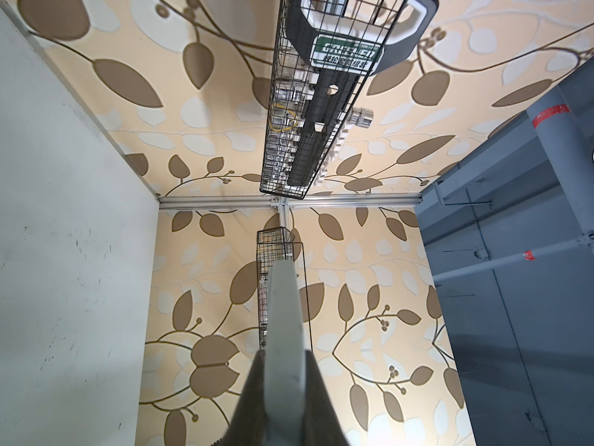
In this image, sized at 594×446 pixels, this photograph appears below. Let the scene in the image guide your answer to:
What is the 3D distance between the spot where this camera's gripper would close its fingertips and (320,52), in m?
0.264

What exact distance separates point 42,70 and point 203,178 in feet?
1.360

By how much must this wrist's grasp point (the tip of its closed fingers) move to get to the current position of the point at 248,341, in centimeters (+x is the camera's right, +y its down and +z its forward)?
(-14.2, 28.3, 64.6)

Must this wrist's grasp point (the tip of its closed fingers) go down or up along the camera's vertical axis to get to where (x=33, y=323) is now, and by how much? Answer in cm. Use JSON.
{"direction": "down", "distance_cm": 7.3}

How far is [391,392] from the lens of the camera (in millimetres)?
756

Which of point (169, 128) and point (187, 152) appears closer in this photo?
point (169, 128)

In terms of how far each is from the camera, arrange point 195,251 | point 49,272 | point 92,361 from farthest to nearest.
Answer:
point 195,251 > point 92,361 > point 49,272

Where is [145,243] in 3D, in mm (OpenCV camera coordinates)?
(-411, 53, 652)

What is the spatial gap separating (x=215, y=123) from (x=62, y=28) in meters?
0.261

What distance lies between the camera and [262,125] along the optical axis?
0.558 meters

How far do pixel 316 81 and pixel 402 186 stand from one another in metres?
0.733

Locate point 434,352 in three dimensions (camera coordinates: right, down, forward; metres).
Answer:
(0.438, 0.386, 0.821)

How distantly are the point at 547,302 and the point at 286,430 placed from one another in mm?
3259

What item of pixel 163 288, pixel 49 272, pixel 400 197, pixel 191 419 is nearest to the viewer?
pixel 49 272

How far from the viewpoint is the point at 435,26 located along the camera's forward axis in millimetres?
404

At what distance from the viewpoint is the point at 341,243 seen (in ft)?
2.922

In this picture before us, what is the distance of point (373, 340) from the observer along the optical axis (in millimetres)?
797

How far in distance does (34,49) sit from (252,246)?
632mm

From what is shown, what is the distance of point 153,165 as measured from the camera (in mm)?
647

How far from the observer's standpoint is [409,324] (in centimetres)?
83.8

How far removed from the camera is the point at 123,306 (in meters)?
0.532

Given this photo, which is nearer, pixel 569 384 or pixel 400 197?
pixel 400 197

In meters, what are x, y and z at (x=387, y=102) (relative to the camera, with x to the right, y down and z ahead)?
(0.190, -0.241, 0.539)

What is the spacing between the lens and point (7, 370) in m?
0.274

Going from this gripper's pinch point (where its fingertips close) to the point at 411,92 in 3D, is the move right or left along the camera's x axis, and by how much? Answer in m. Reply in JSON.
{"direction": "right", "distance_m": 0.237}

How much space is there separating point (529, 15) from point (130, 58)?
63.6 cm

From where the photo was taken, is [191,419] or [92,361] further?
[191,419]
